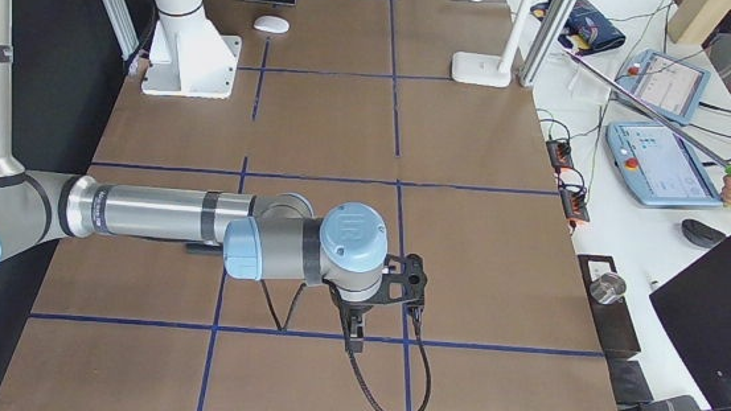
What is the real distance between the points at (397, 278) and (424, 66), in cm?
99.6
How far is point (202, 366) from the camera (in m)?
0.979
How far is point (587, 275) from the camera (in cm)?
111.9
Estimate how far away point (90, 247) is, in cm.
113.0
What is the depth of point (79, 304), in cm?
105.8
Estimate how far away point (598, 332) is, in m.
1.040
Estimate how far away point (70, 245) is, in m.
1.135
